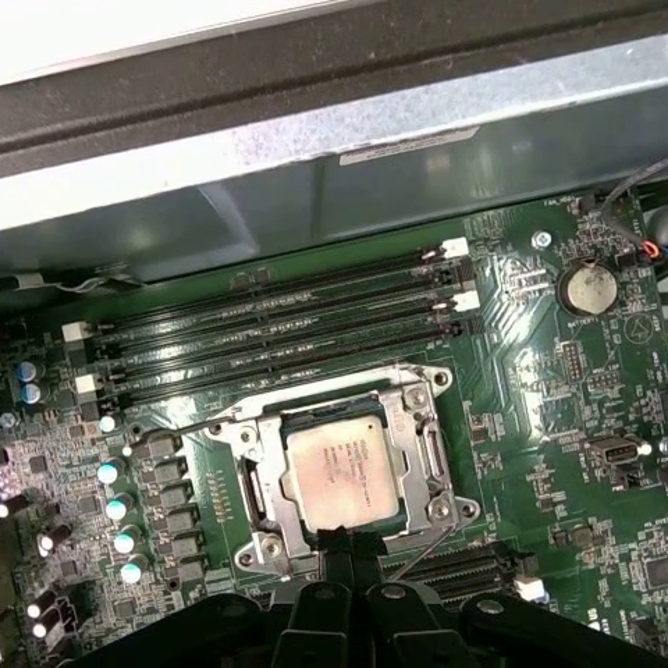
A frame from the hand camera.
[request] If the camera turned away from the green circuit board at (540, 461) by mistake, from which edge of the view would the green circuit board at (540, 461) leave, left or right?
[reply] right
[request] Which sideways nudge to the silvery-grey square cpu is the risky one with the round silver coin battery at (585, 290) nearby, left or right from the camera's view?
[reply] right
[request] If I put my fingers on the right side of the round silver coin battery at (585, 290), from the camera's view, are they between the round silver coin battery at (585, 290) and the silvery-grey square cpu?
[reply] no
